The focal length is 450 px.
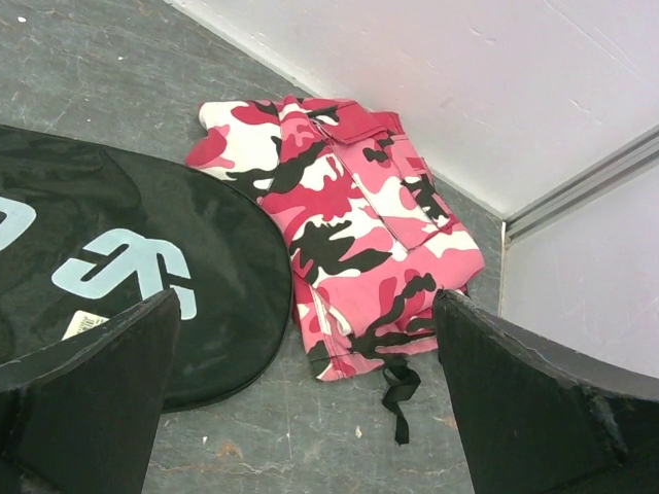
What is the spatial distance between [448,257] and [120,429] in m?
0.47

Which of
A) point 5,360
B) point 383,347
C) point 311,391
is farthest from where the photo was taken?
point 383,347

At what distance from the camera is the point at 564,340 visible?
20.13 inches

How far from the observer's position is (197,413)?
360mm

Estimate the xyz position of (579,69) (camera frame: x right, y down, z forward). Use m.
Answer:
(0.281, -0.200, 0.510)

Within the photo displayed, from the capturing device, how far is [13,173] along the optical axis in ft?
1.14

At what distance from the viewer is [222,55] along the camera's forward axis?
21.81 inches

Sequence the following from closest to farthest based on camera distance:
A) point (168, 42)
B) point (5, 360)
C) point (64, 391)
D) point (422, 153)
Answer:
point (64, 391) → point (5, 360) → point (168, 42) → point (422, 153)

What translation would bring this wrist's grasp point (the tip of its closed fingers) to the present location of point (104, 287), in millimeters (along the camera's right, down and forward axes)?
(-173, 15, 199)

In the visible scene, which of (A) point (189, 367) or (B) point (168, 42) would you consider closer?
(A) point (189, 367)

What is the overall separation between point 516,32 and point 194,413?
0.51m

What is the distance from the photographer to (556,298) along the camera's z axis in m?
0.56

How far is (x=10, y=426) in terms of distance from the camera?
2.50 inches

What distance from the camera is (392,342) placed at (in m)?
0.46

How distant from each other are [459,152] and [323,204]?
26.7 centimetres

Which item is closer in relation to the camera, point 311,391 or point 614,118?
point 311,391

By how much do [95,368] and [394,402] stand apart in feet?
1.29

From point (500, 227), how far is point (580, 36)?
0.26 metres

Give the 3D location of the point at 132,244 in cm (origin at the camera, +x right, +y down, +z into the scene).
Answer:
(-16.8, -0.2, 37.1)

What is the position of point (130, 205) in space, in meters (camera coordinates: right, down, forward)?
(-0.175, -0.037, 0.383)

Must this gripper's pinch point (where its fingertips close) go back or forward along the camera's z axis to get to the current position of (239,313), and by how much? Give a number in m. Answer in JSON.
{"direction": "forward", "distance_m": 0.234}

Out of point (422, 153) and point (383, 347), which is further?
point (422, 153)

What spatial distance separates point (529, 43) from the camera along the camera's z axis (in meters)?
0.50

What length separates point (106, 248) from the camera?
360 millimetres

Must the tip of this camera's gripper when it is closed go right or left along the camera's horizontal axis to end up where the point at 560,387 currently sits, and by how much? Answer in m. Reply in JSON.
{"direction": "right", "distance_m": 0.047}

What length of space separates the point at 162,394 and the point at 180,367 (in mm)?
233

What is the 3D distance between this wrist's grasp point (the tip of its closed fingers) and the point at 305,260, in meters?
0.28
